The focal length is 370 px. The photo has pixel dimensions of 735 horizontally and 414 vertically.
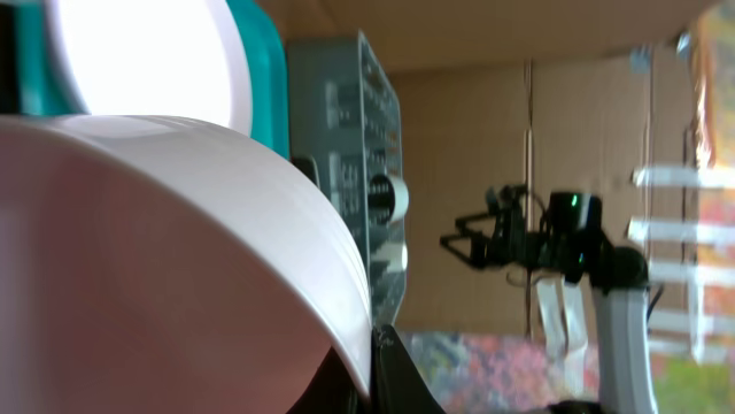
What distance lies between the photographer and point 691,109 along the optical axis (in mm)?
958

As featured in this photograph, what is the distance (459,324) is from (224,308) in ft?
3.519

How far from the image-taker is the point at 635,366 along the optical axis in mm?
513

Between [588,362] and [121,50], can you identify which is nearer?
[121,50]

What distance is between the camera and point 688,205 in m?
0.963

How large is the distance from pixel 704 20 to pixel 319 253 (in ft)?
4.355

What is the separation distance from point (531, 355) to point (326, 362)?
3.881 feet

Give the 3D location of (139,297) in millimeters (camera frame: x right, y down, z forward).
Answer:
(-72, 28, 116)

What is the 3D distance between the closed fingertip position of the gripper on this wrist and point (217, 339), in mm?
56

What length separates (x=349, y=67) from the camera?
1.650 ft

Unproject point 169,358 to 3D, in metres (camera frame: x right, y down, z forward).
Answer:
(-0.066, 0.050, 0.122)

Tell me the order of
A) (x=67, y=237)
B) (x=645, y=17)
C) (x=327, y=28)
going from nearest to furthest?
1. (x=67, y=237)
2. (x=327, y=28)
3. (x=645, y=17)

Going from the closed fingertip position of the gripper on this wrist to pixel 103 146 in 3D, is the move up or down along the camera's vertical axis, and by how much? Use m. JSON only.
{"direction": "up", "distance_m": 0.043}

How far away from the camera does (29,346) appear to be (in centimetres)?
10.4

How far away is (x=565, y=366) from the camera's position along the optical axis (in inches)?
41.71

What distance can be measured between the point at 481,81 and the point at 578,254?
68.1 centimetres

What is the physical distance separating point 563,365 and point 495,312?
24.3 centimetres

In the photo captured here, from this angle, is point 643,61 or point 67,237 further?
point 643,61

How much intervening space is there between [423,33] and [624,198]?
0.689 metres

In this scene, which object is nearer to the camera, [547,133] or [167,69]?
[167,69]

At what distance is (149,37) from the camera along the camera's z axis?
256 mm

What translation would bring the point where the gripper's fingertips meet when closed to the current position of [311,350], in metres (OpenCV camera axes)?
(-0.017, 0.010, 0.020)

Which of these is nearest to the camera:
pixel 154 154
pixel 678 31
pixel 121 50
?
pixel 154 154

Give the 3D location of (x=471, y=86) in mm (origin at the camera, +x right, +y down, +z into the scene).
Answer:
(297, -349, 1075)

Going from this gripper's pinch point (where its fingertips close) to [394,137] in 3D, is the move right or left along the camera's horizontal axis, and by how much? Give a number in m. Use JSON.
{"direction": "right", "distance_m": 0.063}

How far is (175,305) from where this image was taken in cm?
11.8

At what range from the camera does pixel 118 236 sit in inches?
4.26
